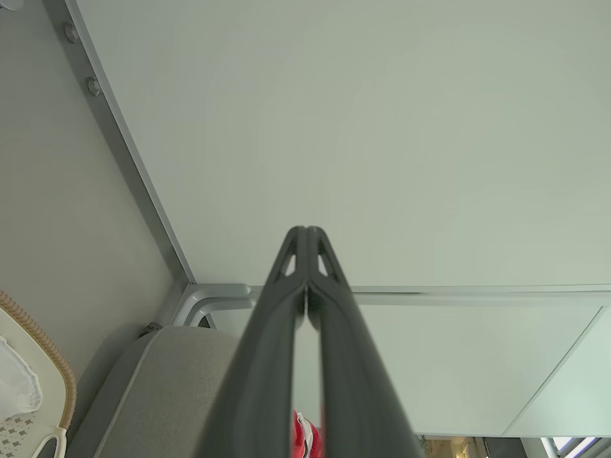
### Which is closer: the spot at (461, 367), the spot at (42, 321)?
spot at (42, 321)

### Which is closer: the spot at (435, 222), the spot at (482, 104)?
spot at (482, 104)

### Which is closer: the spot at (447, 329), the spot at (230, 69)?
spot at (230, 69)

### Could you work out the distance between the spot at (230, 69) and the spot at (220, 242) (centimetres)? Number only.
40.9

